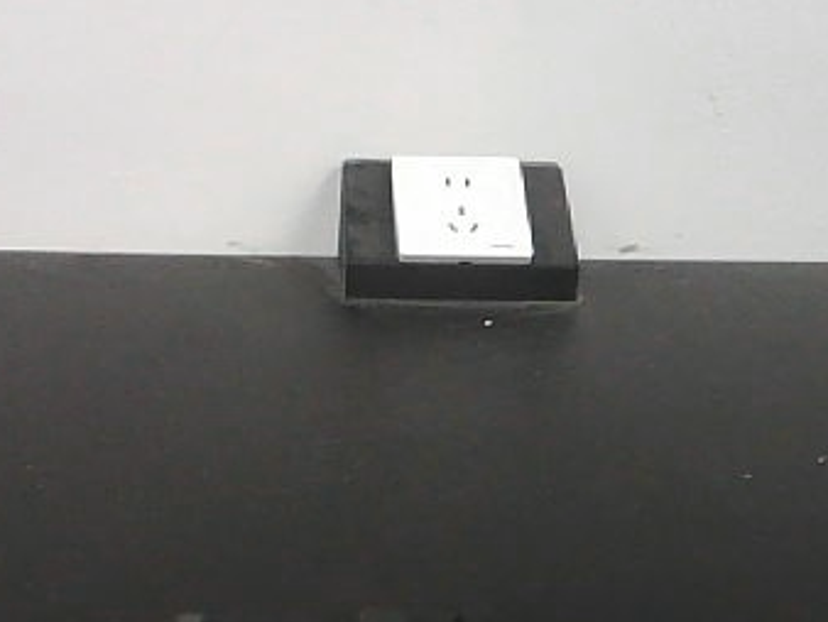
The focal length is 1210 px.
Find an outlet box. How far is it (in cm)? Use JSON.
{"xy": [461, 206], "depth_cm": 76.4}
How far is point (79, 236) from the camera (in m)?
0.814
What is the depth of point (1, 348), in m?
0.657
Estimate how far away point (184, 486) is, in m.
0.522
